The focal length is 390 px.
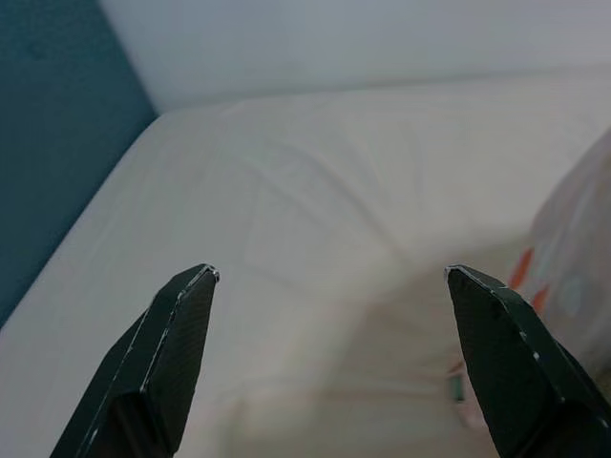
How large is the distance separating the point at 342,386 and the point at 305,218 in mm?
240

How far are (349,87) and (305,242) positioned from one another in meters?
0.47

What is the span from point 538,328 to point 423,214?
1.455 feet

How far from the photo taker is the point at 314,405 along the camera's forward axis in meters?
0.37

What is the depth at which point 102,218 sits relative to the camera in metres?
0.64

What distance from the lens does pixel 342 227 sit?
521 millimetres

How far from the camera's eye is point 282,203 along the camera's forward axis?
0.57 m

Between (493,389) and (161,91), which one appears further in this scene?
(161,91)

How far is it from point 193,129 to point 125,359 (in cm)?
79.6

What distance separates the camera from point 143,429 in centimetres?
7.1

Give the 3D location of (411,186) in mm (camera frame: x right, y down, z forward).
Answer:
(148, -59, 548)

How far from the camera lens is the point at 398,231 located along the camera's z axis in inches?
19.50

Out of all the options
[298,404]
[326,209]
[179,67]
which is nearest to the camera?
[298,404]

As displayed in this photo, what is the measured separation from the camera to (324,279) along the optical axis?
1.563 feet

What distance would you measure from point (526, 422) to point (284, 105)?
2.628 feet

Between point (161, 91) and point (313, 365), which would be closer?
point (313, 365)

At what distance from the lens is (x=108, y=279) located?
0.55 meters

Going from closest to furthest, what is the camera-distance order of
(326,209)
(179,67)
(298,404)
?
(298,404) < (326,209) < (179,67)

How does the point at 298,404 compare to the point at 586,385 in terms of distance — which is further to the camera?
the point at 298,404

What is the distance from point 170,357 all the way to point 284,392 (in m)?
0.34

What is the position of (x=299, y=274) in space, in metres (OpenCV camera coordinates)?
(-0.011, 0.058, 0.489)

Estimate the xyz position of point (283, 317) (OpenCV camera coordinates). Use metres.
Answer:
(-0.029, 0.104, 0.452)

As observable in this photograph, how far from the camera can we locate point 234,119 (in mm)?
801
